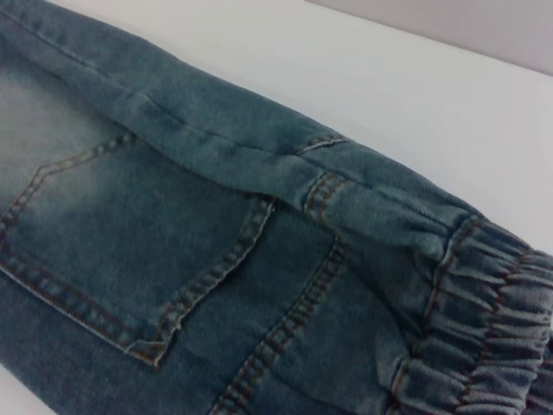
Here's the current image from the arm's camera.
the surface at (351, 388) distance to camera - 22.5 centimetres
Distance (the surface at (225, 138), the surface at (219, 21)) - 11.4 centimetres
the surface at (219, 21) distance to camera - 37.4 centimetres
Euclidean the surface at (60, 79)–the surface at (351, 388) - 27.1 centimetres
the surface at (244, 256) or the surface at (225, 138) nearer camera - the surface at (244, 256)
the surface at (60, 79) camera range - 35.0 centimetres
